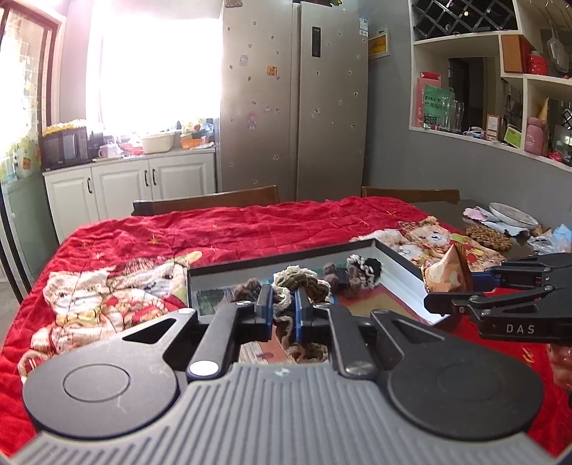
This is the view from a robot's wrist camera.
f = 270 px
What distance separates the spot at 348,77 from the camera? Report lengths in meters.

1.414 meters

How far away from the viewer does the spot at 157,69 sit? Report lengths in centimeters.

174.6 centimeters

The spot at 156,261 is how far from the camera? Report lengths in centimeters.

43.3 centimeters

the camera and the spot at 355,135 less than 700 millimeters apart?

no

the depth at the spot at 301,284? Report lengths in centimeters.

16.3 centimeters

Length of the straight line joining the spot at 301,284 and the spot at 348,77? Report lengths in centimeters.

161.9 centimeters

